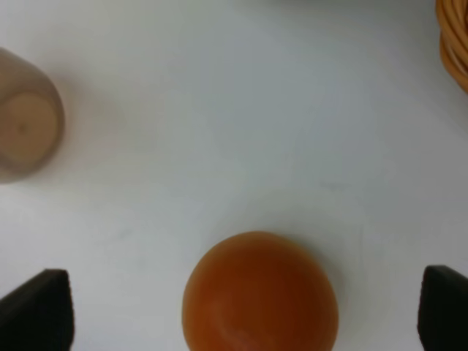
Question: Is the cup @ (25, 125) in the direction the gripper goes when it moves left in the camera image?
1. no
2. yes
Answer: 2.

Question: If this image were projected onto a thin screen and watched from in front of the screen, would the cup @ (25, 125) appear to the left or right of the peach @ (259, 292)?
1. left
2. right
Answer: 1.

Question: If the items were listed from top to bottom as they appear in the image, would the cup @ (25, 125) come before the peach @ (259, 292)?
1. no
2. yes
Answer: 2.

Question: If you crop this photo a little at a time from the bottom edge, which of the peach @ (259, 292) or the cup @ (25, 125) gets cut off first?
1. the peach
2. the cup
Answer: 1.

